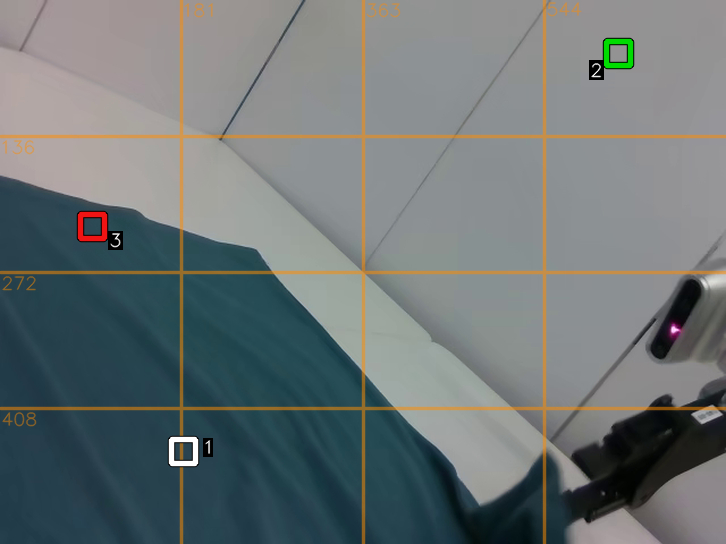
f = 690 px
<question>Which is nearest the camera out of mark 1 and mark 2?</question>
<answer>Mark 1</answer>
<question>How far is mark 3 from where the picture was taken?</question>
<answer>59.2 cm</answer>
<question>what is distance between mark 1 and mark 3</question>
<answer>27.2 cm</answer>
